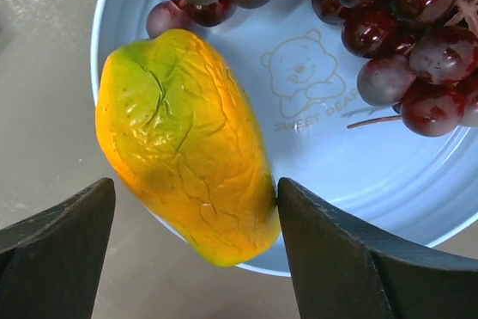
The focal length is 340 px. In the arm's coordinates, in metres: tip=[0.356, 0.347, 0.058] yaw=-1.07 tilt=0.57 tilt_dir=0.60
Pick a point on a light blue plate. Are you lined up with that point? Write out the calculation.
Light blue plate: pixel (410, 183)
Where the gripper would land: (194, 186)
Gap right in the picture ≈ 0.109 m
Gap up in the picture ≈ -0.009 m
Picture right, in the arm's axes = (cos(yaw), sin(yaw)) = (cos(-1.07), sin(-1.07)) = (0.480, -0.877)
Picture up, in the arm's axes = (-sin(yaw), cos(yaw)) = (0.877, 0.480)
Move = gap right · picture right + gap up · picture up = 0.109 · (0.480, -0.877) + (-0.009) · (0.877, 0.480) = (0.044, -0.100) m
New position = tip + move = (0.356, 0.347) + (0.044, -0.100) = (0.400, 0.247) m
Distance to move = √(0.044² + (-0.100)²) = 0.109 m
Lined up (within 0.02 m)? 0.109 ≥ 0.02, so no
